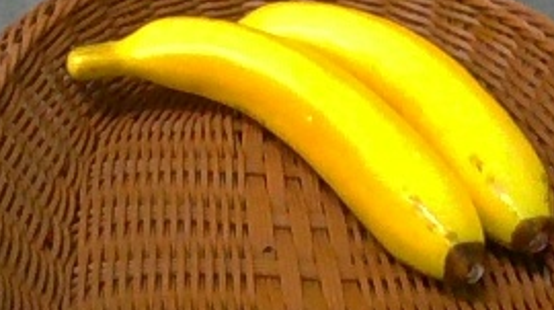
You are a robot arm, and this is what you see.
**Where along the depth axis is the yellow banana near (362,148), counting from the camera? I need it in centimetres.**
31.0 centimetres

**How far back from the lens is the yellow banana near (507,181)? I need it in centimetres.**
30.3 centimetres

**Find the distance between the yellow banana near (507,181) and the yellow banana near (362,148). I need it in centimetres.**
5.4 centimetres

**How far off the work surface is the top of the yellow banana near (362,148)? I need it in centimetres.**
5.7 centimetres

